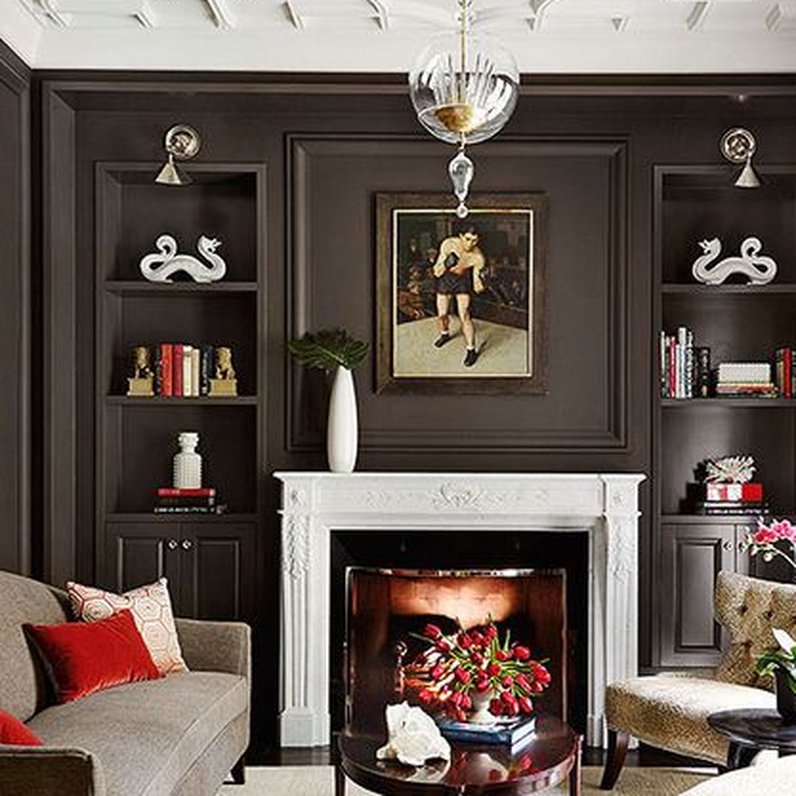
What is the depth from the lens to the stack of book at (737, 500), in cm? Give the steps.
Edge pixels: (698, 502), (766, 502)
Physical span parallel to the image plane ≈ 30.0 cm
Span in the image = 766 - 698 = 68 px
Focal length ≈ 1170 px
Distance = focal length · physical span / span in the image = 1170 · 30.0 / 68 = 516.2 cm
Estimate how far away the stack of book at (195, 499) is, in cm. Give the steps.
Edge pixels: (153, 505), (226, 506)
Physical span parallel to the image plane ≈ 32.7 cm
Span in the image = √((226 - 153)² + (506 - 505)²) = 73 px
Distance = focal length · physical span / span in the image = 1170 · 32.7 / 73 = 524.1 cm
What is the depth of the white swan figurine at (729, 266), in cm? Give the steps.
Edge pixels: (691, 266), (777, 265)
Physical span parallel to the image plane ≈ 38.2 cm
Span in the image = √((777 - 691)² + (266 - 265)²) = 86 px
Distance = focal length · physical span / span in the image = 1170 · 38.2 / 86 = 519.7 cm
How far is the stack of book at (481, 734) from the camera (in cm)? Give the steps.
Edge pixels: (443, 736), (535, 732)
Physical span parallel to the image plane ≈ 27.2 cm
Span in the image = √((535 - 443)² + (736 - 732)²) = 92 px
Distance = focal length · physical span / span in the image = 1170 · 27.2 / 92 = 345.9 cm
